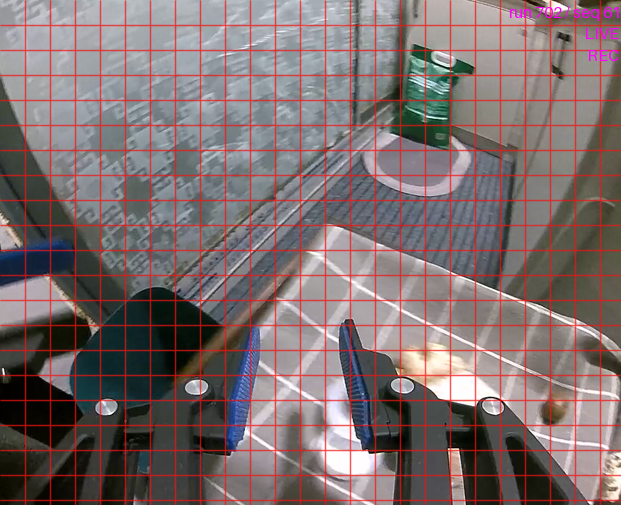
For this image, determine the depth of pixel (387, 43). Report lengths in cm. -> 104.2 cm
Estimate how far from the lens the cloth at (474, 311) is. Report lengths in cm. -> 18.4 cm
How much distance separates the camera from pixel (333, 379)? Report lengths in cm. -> 17.2 cm
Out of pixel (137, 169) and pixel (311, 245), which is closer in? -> pixel (311, 245)
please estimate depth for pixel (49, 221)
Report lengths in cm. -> 30.7 cm
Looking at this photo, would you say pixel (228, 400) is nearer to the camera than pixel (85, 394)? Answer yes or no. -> yes
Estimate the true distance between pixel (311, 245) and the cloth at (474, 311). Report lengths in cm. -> 12.5 cm
